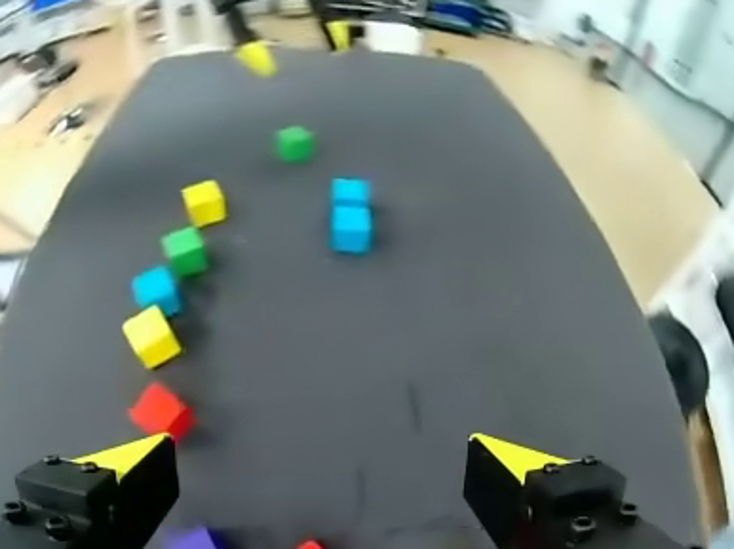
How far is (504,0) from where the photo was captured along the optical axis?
11.881 ft

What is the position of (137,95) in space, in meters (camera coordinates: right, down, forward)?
(-0.376, -0.310, 0.548)

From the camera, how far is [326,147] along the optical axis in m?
0.483

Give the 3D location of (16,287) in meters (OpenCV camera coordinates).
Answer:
(-0.357, 0.007, 0.296)

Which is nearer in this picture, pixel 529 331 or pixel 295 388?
pixel 295 388

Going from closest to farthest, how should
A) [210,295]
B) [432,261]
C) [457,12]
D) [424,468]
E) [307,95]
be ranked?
[424,468]
[210,295]
[432,261]
[307,95]
[457,12]

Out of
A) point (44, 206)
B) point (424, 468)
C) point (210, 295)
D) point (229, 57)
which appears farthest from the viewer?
point (44, 206)

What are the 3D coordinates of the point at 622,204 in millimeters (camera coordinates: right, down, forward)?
(1486, -427, 1966)

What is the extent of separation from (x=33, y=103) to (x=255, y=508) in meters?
3.407

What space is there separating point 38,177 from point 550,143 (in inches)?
116.09

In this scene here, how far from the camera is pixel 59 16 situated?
2737mm

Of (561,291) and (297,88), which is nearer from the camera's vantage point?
(561,291)

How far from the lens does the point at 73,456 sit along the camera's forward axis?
0.705ft

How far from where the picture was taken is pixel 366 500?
0.780ft

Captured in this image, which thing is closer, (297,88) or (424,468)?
(424,468)

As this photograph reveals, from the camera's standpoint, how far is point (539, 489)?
0.065 metres

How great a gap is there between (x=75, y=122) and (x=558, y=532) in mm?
2733

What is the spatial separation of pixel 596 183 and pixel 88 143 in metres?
2.883

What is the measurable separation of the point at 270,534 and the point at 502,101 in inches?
28.72

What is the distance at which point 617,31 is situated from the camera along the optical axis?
10.679 ft

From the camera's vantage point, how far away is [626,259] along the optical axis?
5.456 ft

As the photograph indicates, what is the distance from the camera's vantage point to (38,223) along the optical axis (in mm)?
1347

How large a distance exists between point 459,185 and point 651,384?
0.316 meters
